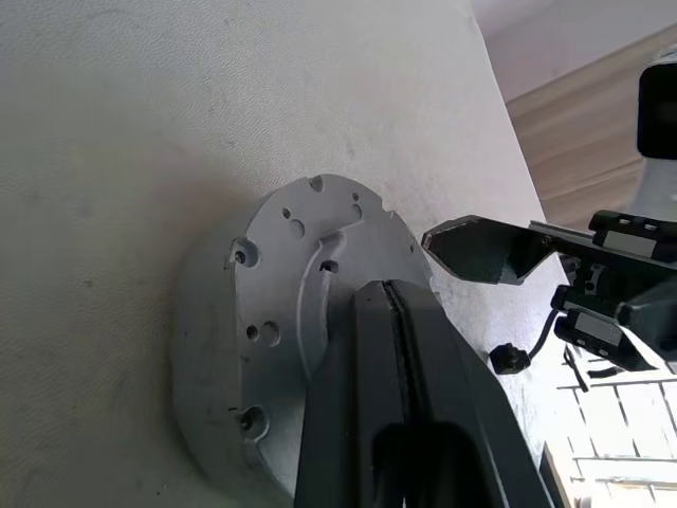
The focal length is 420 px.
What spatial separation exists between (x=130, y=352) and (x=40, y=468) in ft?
0.089

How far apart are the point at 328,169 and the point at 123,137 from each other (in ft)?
0.310

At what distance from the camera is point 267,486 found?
0.083 meters

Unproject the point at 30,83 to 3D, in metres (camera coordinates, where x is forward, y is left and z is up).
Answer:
(0.096, 0.072, 0.040)

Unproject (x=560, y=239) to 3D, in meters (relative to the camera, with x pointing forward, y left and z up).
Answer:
(0.187, -0.101, 0.007)

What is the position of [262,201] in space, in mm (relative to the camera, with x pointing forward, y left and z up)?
(102, 18, 13)

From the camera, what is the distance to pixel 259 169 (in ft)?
0.496

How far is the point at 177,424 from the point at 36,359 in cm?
3.5

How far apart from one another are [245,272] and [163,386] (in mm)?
40

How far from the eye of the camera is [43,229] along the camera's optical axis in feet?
0.298

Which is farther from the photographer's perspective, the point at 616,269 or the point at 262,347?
the point at 616,269

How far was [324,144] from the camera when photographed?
0.629 ft

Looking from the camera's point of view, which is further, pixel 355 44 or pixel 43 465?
pixel 355 44

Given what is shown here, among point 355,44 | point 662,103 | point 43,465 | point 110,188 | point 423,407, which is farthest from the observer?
point 355,44

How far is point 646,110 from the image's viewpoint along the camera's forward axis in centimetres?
17.2

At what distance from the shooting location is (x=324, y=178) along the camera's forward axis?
12.2cm

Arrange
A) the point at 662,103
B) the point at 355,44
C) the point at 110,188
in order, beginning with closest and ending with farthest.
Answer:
1. the point at 110,188
2. the point at 662,103
3. the point at 355,44

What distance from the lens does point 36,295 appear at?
87 mm

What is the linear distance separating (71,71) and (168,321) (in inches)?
2.68

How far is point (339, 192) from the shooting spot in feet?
0.409

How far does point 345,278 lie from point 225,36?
0.108m

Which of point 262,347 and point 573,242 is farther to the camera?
point 573,242

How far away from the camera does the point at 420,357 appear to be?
0.219 feet
